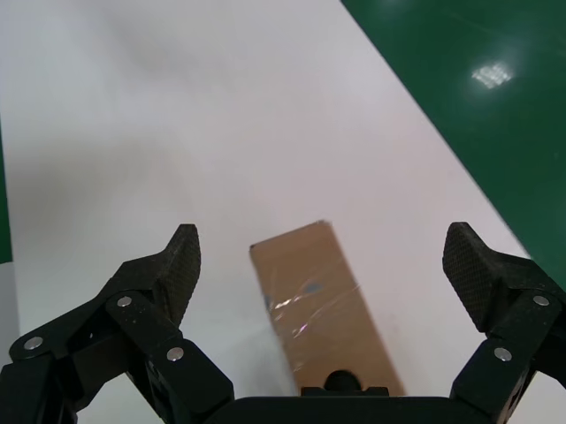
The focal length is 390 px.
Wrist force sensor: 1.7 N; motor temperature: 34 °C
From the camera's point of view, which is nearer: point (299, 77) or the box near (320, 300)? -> the box near (320, 300)
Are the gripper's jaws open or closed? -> Open
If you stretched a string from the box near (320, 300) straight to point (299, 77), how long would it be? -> about 481 mm
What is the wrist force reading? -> The wrist force sensor reads 1.7 N.
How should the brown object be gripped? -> Close the jaws gently on its two long sides so it isn't crushed.
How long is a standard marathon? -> About 42.2 kilometres
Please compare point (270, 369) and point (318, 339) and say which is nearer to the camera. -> point (318, 339)
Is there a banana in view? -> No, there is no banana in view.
